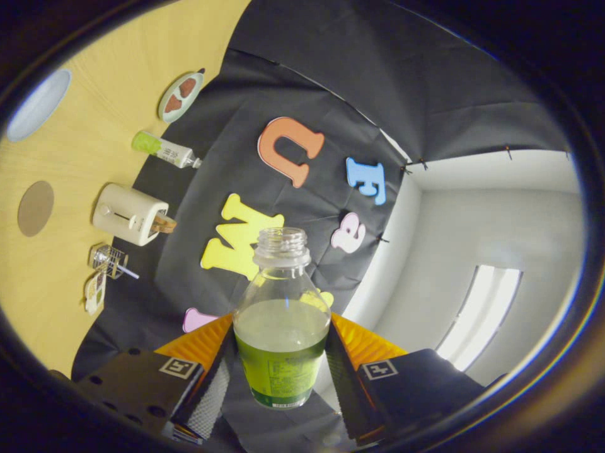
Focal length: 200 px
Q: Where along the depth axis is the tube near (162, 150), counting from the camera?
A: 383 millimetres
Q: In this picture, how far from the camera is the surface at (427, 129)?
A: 782 millimetres
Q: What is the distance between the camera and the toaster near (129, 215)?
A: 333 millimetres
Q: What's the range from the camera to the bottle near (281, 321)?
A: 100 millimetres
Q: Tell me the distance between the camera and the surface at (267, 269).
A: 111 millimetres
